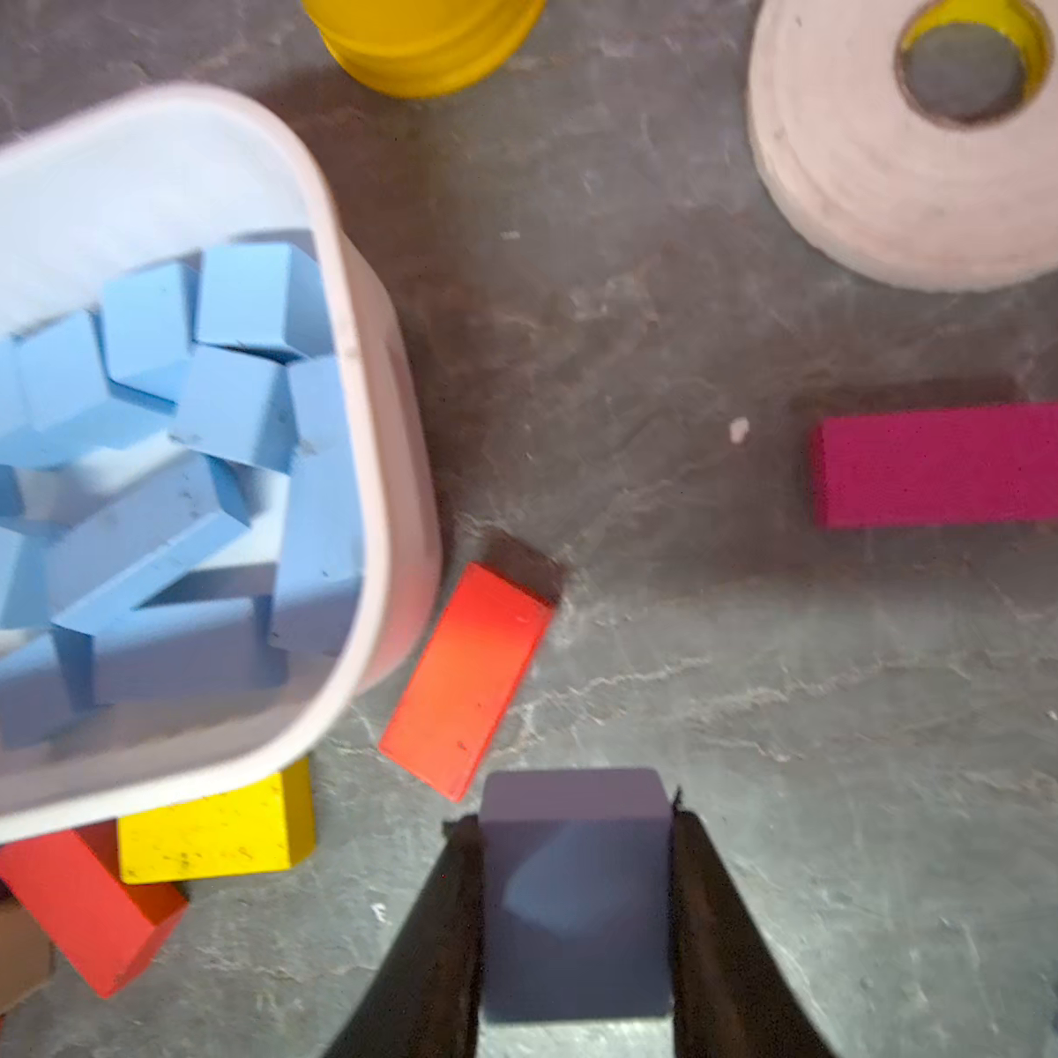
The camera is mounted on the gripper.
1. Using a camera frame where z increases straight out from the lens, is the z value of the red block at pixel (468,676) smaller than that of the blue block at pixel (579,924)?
No
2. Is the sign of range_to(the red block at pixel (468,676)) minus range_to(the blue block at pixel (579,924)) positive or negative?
Positive
